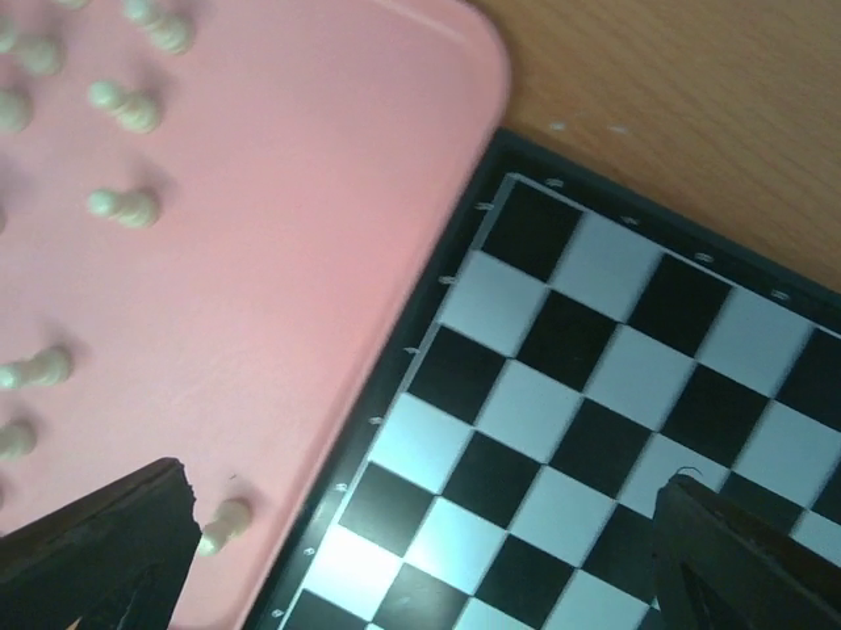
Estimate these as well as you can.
Right now, the white square at [790, 456] is 17.4 centimetres from the gripper tips.
The depth of the pink tray at [313, 151] is 21.7 centimetres.
The lateral move that lines the hand up with the pink tray at [313, 151] is 4.9 centimetres left.
